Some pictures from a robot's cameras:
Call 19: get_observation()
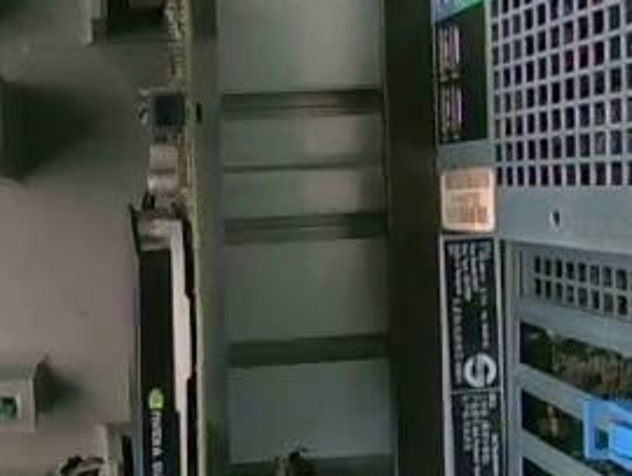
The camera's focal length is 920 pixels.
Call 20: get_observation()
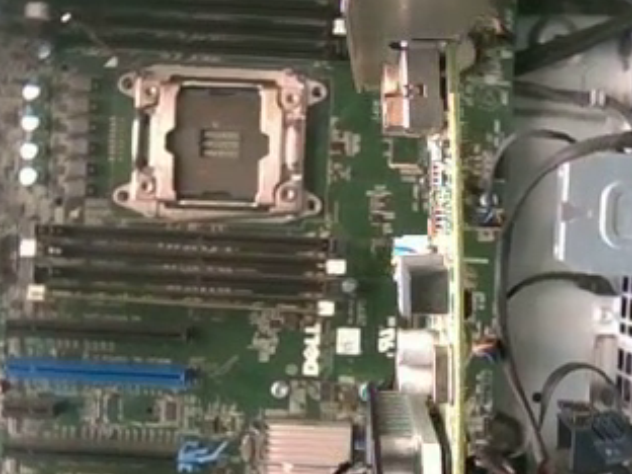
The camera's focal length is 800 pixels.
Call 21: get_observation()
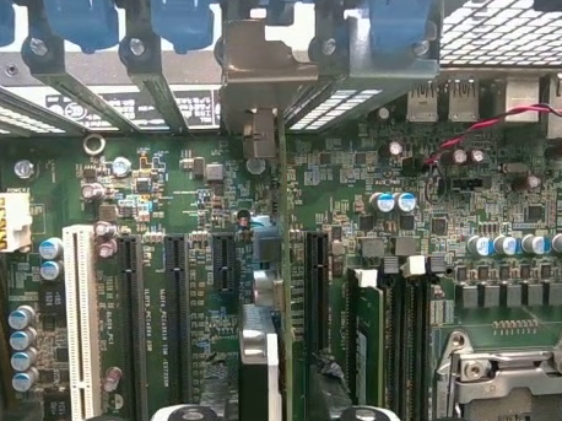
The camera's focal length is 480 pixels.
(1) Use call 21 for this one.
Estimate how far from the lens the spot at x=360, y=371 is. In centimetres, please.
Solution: 21.0
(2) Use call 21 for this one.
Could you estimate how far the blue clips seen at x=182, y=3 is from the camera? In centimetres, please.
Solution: 9.0
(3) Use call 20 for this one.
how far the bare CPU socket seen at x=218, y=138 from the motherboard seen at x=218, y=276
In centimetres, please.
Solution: 6.8
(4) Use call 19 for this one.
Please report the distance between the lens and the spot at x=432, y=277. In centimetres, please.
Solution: 29.5
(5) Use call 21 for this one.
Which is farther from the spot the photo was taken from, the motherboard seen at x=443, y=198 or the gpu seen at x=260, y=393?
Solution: motherboard
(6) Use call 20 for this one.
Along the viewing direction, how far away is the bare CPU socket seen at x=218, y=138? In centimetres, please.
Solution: 40.0
